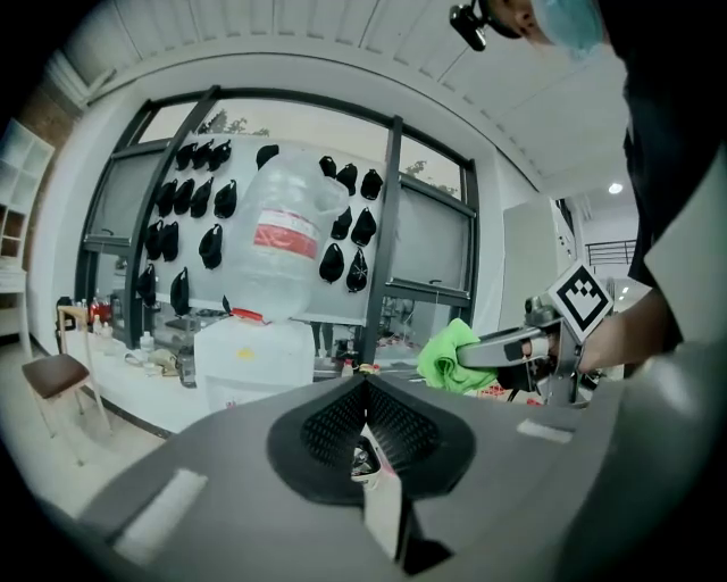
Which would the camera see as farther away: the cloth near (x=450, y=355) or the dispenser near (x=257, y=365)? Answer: the dispenser
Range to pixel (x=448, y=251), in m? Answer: ~1.33 m
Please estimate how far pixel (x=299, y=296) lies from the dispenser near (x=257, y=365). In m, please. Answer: ~0.20 m
